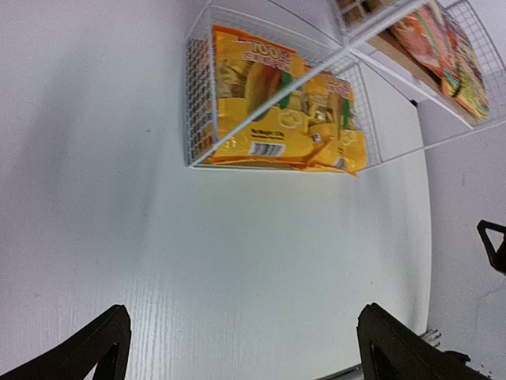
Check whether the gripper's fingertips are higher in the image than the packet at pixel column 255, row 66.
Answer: no
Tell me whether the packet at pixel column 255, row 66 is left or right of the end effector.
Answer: right
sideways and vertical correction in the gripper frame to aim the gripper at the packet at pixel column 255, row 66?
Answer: right: 0.011 metres, up: 0.087 metres
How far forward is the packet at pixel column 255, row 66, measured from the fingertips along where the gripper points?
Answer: about 0.260 metres
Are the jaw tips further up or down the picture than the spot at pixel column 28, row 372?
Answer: up
